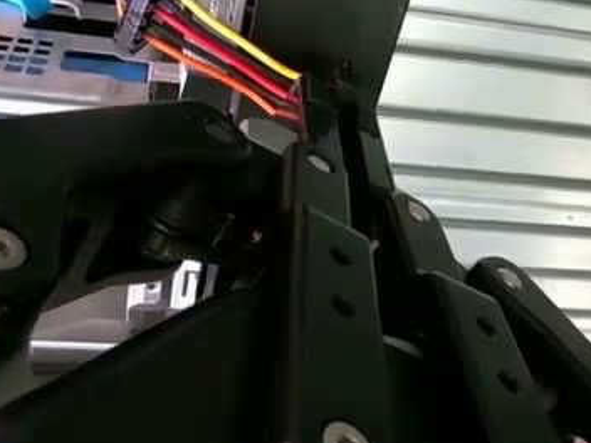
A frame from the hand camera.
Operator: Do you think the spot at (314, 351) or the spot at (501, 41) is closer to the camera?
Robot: spot at (314, 351)
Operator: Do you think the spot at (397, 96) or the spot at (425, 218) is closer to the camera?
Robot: spot at (425, 218)
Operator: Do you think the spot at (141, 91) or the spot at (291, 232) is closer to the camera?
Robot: spot at (291, 232)
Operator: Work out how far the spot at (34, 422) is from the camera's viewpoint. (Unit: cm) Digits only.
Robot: 6.1
